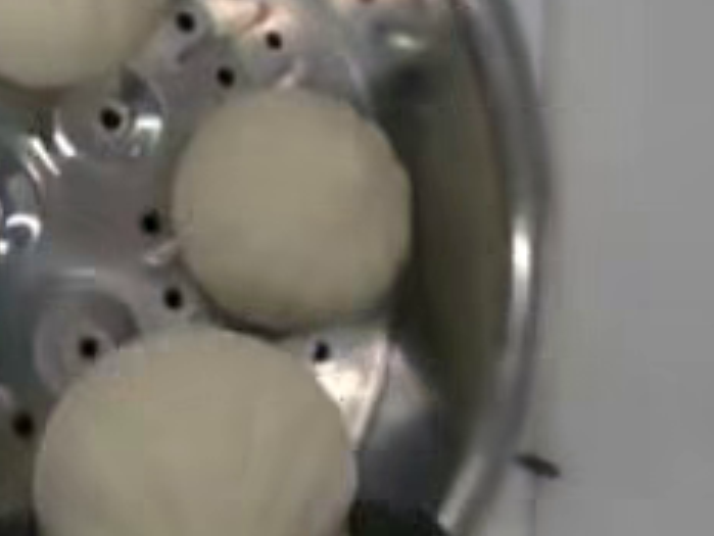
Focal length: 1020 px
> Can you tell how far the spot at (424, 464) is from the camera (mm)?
about 282 mm
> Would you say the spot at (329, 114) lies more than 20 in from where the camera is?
no
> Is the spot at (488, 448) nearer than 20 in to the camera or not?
yes
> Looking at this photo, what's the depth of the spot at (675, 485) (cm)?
about 49.7 cm
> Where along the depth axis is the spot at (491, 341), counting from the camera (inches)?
about 11.3 in
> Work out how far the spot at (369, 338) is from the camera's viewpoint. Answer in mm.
about 325 mm
